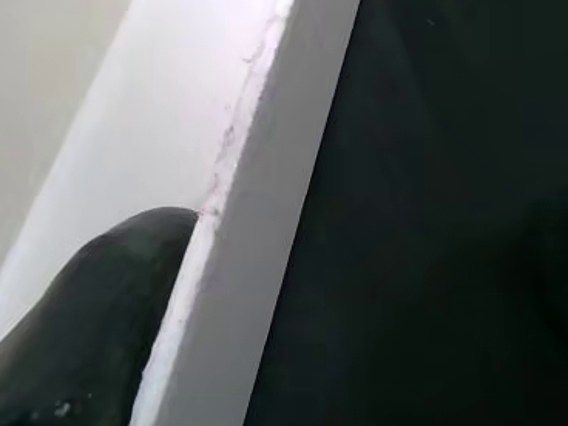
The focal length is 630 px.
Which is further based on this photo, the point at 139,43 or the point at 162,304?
the point at 139,43

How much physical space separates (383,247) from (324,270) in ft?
0.04

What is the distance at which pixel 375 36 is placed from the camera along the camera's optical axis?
0.426 ft

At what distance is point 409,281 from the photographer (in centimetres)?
10.5

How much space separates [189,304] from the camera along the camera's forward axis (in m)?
0.07

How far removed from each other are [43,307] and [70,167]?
0.279 feet

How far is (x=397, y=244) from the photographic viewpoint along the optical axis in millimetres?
108

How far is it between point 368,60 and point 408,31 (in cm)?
1.1

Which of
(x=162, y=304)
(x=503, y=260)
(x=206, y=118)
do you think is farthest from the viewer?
(x=206, y=118)

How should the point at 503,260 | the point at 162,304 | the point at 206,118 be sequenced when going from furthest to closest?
the point at 206,118 > the point at 503,260 > the point at 162,304

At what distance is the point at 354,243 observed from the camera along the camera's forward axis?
111 millimetres

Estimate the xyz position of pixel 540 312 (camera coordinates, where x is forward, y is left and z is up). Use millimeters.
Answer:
(93, -39, -15)

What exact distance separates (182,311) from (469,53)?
0.277 feet

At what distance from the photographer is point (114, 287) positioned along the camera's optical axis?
6.5 centimetres

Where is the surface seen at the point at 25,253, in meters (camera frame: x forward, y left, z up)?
(0.132, 0.052, -0.008)

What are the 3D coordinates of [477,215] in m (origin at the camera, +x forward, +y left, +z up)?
(0.105, -0.033, 0.000)

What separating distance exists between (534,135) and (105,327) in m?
0.08

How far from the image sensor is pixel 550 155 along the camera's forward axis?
104mm

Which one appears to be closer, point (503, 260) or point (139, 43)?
point (503, 260)

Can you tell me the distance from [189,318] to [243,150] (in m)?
0.02

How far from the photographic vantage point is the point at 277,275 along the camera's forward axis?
0.10 metres

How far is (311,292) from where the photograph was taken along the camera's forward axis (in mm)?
108
